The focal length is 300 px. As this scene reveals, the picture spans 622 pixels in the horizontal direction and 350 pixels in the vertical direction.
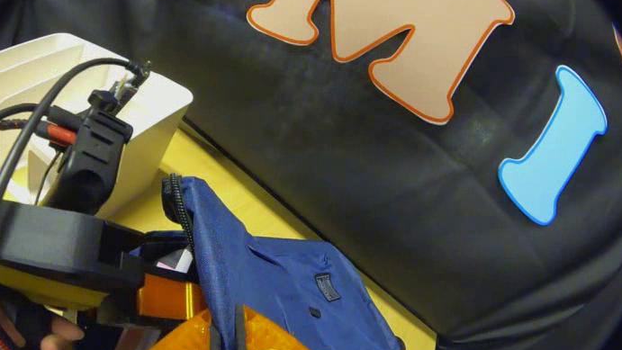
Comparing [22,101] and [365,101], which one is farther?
[365,101]

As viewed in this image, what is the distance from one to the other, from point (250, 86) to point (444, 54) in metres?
0.351

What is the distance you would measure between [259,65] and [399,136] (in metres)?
0.279

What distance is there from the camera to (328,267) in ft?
1.424

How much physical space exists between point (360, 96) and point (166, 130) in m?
0.306

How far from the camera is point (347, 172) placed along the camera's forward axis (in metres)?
0.520

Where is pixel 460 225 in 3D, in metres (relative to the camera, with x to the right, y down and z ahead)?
(0.286, 0.098, 0.480)

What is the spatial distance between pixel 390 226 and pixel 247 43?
464 millimetres

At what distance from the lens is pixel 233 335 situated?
0.102m

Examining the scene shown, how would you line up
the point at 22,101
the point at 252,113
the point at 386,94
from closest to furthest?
the point at 22,101 < the point at 386,94 < the point at 252,113

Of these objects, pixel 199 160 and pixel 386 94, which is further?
pixel 199 160

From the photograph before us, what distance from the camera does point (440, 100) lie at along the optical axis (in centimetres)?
40.9

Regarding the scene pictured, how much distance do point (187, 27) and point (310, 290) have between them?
0.594 m

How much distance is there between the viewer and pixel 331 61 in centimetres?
43.5

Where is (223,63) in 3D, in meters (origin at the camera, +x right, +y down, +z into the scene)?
(-0.157, -0.251, 0.507)

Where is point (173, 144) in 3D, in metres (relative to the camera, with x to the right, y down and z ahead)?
(-0.296, -0.079, 0.572)

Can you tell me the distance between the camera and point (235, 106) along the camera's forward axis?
54.5 centimetres

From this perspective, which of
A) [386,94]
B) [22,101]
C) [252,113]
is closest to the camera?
[22,101]

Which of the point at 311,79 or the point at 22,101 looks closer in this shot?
the point at 22,101

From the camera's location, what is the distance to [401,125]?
45.1 centimetres

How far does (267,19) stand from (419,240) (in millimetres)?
522

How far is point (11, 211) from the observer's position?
61 millimetres

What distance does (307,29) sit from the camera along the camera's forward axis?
0.413 meters
